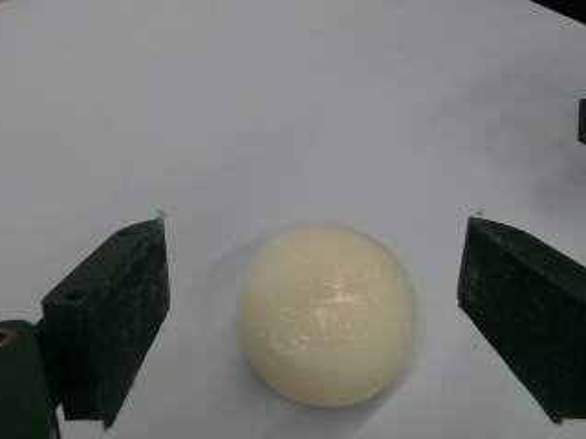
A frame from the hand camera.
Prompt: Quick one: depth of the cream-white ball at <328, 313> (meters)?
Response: It's roughly 0.136 meters from the lens.

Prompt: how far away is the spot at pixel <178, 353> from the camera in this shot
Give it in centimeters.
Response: I'd estimate 15.8 centimeters.

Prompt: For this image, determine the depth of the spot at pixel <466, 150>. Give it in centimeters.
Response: I'd estimate 24.5 centimeters.

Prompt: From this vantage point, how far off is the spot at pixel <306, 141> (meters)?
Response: That's 0.237 meters.

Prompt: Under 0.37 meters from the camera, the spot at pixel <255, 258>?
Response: yep

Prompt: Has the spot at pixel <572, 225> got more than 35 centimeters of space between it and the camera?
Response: nope

